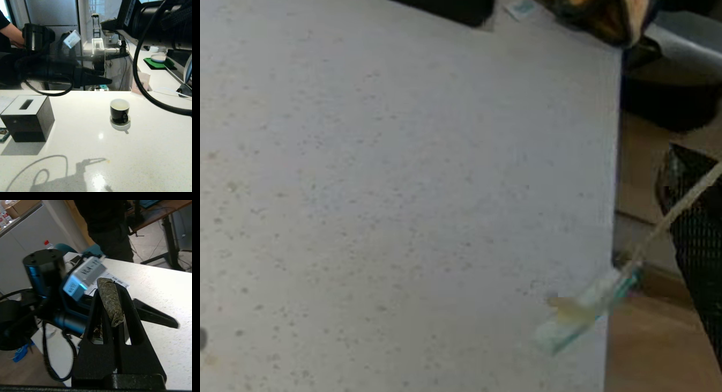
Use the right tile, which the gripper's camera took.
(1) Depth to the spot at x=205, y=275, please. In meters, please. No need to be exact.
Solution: approximately 0.42 m
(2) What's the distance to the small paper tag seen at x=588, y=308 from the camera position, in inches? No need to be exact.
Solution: approximately 20 in
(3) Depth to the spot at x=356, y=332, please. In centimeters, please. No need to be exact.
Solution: approximately 44 cm
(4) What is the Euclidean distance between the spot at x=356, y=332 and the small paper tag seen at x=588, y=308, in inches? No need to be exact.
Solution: approximately 6 in
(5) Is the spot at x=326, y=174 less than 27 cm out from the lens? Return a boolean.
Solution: false
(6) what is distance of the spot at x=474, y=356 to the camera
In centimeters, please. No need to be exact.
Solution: approximately 46 cm
